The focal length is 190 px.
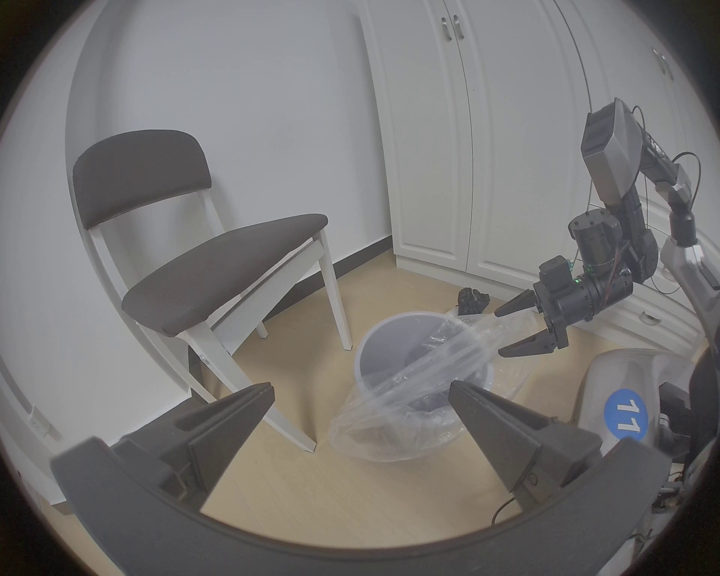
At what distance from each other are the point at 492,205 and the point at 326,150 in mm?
759

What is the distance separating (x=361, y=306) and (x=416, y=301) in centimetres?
23.7

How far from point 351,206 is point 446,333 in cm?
86.2

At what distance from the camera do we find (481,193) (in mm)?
577

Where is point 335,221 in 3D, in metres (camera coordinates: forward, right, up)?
(0.968, -0.124, 0.346)

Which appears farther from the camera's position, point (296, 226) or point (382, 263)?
point (382, 263)

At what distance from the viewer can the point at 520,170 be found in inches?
17.42

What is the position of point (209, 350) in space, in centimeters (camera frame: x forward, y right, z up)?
(17.7, -16.6, -6.9)

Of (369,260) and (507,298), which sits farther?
(369,260)

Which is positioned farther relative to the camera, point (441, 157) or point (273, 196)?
point (273, 196)

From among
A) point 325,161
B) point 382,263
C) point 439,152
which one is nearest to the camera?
point 439,152

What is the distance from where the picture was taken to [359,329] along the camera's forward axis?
28.24 inches

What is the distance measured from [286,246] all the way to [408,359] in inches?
14.16

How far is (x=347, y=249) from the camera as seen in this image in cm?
107.9

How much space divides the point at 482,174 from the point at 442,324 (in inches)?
21.99

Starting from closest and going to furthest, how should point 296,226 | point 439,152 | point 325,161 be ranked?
point 296,226
point 439,152
point 325,161

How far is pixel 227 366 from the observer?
19.7cm

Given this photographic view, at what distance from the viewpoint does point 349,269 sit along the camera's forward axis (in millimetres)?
1124

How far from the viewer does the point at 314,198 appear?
0.846 meters

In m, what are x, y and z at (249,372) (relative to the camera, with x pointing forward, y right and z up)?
(0.595, -0.384, -0.296)

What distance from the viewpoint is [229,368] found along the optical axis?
200mm

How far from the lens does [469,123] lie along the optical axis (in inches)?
18.56

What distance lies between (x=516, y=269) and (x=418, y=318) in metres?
0.535
